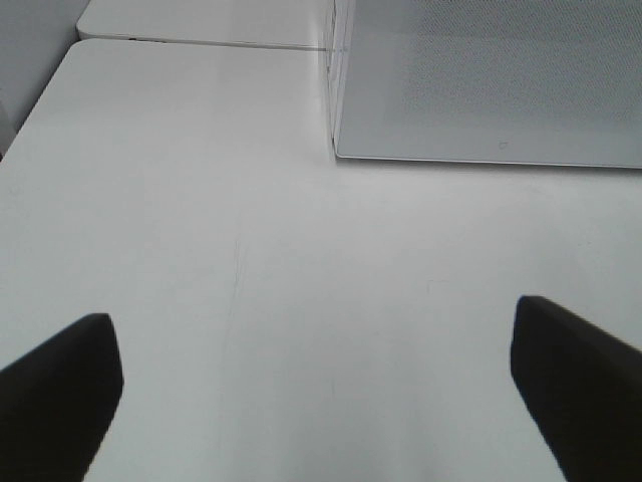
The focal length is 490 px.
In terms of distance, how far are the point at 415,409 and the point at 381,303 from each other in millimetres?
91

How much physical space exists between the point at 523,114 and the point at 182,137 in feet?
1.197

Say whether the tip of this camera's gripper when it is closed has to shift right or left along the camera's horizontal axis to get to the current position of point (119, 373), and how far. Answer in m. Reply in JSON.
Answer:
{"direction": "left", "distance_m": 0.049}

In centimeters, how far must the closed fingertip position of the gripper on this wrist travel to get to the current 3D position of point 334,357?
27.6

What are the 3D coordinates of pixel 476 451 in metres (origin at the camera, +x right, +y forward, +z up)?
(0.109, 0.344, -0.160)

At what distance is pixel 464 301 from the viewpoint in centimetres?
42.5

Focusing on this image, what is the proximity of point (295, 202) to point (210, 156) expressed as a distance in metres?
0.118

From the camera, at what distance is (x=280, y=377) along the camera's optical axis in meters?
0.373

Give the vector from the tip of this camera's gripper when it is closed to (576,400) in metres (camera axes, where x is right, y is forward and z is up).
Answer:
(0.050, -0.024, -0.003)

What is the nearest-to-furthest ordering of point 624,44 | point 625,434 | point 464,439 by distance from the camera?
point 625,434 < point 464,439 < point 624,44

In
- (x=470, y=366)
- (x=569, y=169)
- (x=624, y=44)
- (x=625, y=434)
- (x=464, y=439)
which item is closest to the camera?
(x=625, y=434)

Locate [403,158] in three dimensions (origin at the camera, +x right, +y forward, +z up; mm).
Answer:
(91, 531, 65)

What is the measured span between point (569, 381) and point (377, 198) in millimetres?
412

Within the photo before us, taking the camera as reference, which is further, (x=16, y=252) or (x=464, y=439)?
(x=16, y=252)

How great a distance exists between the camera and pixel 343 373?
1.240 feet

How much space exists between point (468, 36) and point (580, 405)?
39.4 centimetres

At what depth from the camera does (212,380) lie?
37.0 centimetres

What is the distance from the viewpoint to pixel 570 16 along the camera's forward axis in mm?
418

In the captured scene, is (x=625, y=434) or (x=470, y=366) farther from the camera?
(x=470, y=366)

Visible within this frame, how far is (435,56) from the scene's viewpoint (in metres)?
0.443

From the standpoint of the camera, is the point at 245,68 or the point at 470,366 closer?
the point at 470,366

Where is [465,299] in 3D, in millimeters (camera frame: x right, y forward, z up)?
(126, 427, -69)

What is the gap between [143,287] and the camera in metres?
0.424

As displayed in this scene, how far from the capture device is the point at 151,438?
339 mm

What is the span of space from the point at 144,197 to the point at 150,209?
19 mm

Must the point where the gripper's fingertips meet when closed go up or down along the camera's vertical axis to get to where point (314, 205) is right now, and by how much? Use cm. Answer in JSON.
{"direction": "up", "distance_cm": 4.6}

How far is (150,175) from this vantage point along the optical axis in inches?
20.47
